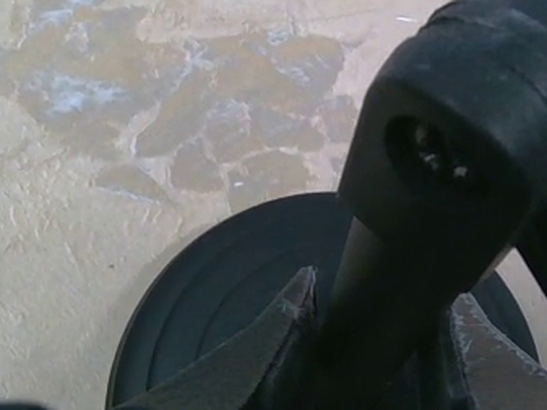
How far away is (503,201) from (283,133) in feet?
0.531

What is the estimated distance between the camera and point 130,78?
0.772ft

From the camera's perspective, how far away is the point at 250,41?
24.9 cm

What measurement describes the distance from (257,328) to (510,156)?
58 millimetres

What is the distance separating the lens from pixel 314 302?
5.15 inches

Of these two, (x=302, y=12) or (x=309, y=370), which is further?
(x=302, y=12)

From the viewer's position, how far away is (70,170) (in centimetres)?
21.8

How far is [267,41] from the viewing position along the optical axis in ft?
0.819

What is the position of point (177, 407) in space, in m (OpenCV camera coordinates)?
(-0.010, 0.023, 0.085)

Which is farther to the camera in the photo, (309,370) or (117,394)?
(117,394)

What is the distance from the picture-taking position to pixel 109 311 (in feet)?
0.659

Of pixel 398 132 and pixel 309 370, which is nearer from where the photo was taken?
pixel 398 132

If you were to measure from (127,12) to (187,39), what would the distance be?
0.072ft

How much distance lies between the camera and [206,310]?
18.4cm

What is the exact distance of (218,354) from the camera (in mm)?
104

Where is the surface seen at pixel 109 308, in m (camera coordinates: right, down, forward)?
(-0.042, 0.027, 0.201)

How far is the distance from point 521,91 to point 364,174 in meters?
0.023

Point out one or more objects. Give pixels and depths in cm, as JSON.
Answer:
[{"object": "black round-based plastic phone stand", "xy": [482, 117], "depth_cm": 6.9}]
